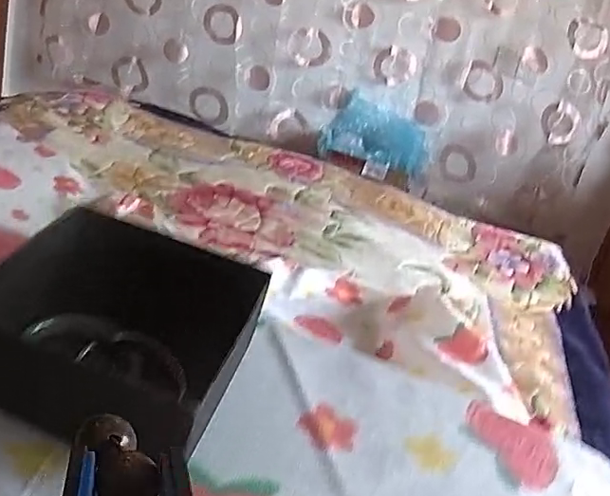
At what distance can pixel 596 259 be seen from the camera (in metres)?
2.145

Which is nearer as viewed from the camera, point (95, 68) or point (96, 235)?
point (96, 235)

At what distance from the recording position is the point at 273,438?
30.2 cm

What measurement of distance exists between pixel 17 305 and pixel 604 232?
228.1 cm

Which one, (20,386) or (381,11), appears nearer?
(20,386)

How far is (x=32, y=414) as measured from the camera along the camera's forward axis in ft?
0.813

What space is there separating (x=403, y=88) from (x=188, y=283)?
6.210ft

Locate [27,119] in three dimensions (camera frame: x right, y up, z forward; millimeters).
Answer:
(-607, 308, 1192)

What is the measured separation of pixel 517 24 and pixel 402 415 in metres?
1.912

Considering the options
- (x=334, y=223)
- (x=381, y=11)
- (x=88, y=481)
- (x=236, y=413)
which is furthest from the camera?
(x=381, y=11)

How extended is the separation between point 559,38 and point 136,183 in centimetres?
158.3

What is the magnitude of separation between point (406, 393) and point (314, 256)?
743 mm

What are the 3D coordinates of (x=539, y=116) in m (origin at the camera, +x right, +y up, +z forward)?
(0.877, 0.483, 1.980)

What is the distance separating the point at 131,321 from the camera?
0.340 meters

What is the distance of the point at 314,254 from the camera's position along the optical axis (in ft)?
3.674

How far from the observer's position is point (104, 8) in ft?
6.700

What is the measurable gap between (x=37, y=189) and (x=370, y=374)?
0.832 metres

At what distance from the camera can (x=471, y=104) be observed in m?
2.040

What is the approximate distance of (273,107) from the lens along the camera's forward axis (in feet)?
7.048

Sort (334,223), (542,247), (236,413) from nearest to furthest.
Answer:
1. (236,413)
2. (334,223)
3. (542,247)

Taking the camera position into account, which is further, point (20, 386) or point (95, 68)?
point (95, 68)

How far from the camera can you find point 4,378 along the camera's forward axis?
24.2 centimetres

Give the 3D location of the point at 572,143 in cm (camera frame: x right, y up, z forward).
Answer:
(101.5, 39.8, 199.1)
